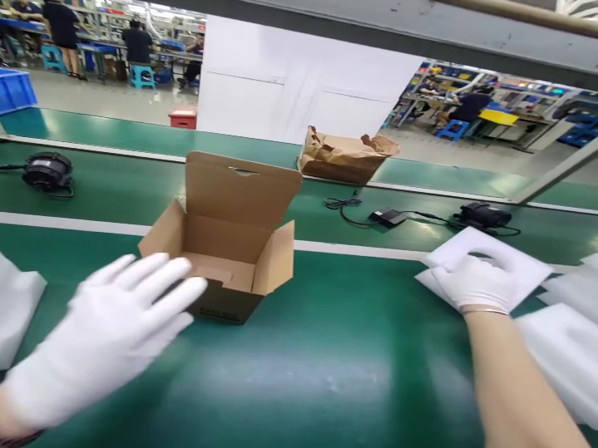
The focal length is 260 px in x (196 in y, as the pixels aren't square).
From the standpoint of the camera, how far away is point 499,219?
97.5 cm

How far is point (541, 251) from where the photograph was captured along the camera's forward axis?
156.9 cm

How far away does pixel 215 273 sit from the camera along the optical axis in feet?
1.58

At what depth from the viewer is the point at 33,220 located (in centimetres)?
42.5

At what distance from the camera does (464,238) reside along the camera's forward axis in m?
0.61

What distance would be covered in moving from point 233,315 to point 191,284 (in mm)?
208

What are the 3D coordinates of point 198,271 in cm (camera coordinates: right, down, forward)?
(-18.7, 11.7, 46.8)

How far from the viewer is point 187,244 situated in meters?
0.49

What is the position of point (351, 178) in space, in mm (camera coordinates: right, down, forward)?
(188, -228, 1001)

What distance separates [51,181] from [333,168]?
2.818 ft

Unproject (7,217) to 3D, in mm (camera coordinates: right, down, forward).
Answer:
(-575, -12, 413)

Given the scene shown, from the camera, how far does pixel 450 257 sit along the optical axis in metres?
0.59

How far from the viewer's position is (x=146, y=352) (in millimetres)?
209

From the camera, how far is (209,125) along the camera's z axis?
1757 millimetres

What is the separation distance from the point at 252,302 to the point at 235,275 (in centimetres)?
10.3
